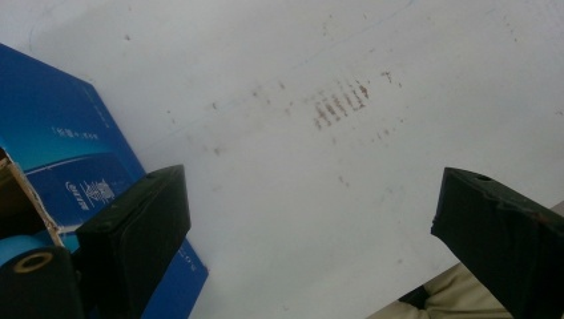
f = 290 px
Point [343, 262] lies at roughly 34.0cm from the camera.
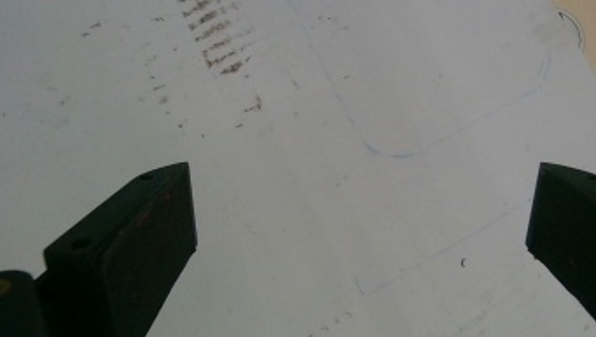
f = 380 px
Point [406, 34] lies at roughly 29.4cm from the camera.
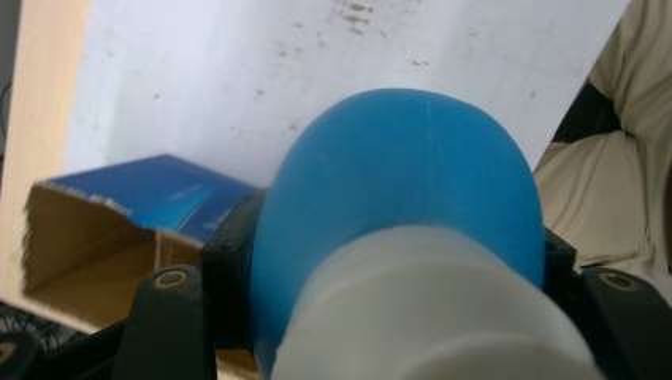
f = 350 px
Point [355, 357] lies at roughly 5.1cm from the camera.
